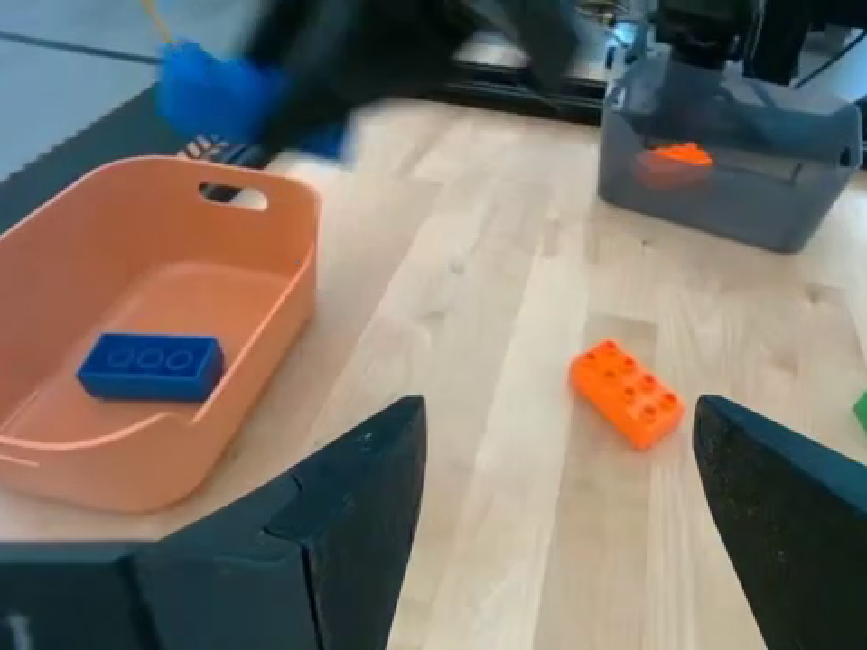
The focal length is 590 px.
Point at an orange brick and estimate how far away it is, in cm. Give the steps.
Location: (627, 392)
Edges: (582, 353), (669, 434)
Size in pixels = sqrt((669 - 582)^2 + (434 - 353)^2) = 119 px
True size: about 6.8 cm
Distance from the camera = focal length * true size / size in pixels = 590 * 6.8 / 119 = 33.7 cm
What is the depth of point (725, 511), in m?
0.095
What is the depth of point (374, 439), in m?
0.087
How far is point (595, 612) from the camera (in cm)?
26.4
